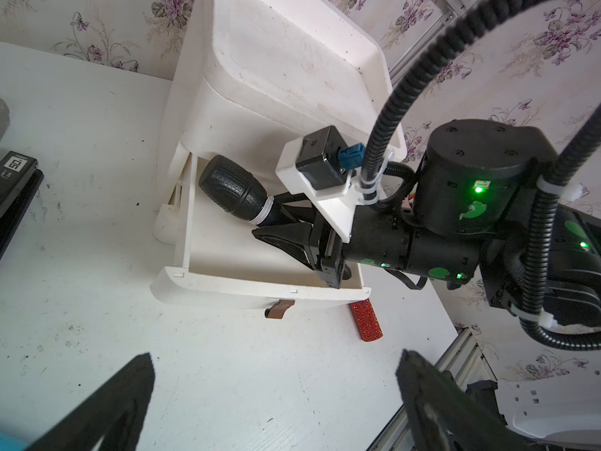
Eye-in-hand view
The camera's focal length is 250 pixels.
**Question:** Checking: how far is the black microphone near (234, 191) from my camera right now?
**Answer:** Approx. 23.7 cm

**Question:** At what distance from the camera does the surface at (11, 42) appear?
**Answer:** Approx. 33.6 cm

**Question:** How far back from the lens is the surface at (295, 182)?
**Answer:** Approx. 18.3 cm

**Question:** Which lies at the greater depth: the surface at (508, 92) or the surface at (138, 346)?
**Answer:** The surface at (508, 92)

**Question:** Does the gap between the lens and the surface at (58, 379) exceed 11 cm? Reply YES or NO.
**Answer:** YES

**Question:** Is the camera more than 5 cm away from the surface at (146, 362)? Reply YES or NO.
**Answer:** YES

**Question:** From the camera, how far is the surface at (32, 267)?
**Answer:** Approx. 25.2 cm

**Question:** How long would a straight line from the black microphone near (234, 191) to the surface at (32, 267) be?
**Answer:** Approx. 24.3 cm

